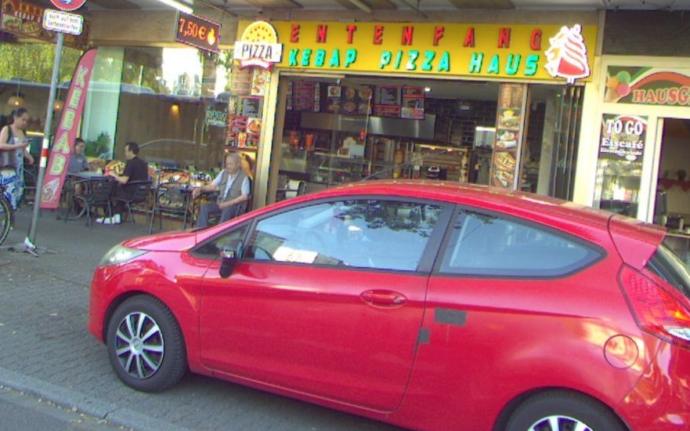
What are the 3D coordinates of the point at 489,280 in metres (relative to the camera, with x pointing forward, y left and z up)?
(3.97, -0.71, -0.31)

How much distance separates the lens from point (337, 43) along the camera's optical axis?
1057cm

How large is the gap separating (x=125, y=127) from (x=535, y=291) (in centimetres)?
1037

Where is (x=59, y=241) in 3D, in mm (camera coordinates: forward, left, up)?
(9556, 3632, -324)

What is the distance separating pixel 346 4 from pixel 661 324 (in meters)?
7.52

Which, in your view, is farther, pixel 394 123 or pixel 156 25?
pixel 394 123

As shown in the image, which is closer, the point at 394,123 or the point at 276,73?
the point at 276,73

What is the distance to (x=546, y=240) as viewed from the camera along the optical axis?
13.4 ft

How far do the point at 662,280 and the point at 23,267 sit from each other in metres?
5.95

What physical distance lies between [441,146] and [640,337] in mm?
12323

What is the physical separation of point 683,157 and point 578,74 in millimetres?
5246

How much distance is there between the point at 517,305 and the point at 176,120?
1128 cm

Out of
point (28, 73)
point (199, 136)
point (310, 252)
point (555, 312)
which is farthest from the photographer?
point (28, 73)

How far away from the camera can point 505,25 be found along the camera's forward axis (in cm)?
964

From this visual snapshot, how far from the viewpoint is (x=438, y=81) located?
10216 millimetres

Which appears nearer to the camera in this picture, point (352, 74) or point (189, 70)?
point (352, 74)

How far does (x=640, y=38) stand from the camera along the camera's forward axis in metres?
9.04

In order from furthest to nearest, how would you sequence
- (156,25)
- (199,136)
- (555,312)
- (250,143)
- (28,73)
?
(28,73) → (199,136) → (156,25) → (250,143) → (555,312)

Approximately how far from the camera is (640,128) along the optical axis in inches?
353

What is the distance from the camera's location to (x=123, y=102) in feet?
42.3

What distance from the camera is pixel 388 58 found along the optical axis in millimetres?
10279

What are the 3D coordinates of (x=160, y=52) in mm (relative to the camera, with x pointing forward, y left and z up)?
(13556, 3340, 2819)

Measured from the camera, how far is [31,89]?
831 inches
